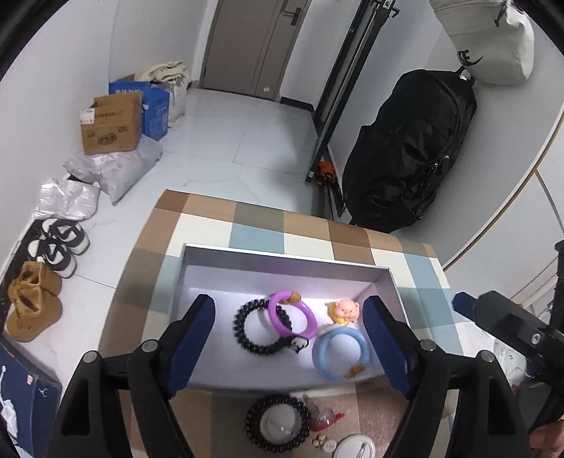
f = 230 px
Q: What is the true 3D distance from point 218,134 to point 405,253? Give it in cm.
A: 130.3 centimetres
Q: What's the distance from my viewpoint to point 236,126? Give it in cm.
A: 145.5 centimetres
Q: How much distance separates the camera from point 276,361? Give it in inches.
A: 6.6 inches
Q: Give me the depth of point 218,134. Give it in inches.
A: 51.3 inches
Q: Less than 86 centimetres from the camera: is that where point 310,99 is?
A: No
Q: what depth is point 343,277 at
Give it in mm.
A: 201 millimetres
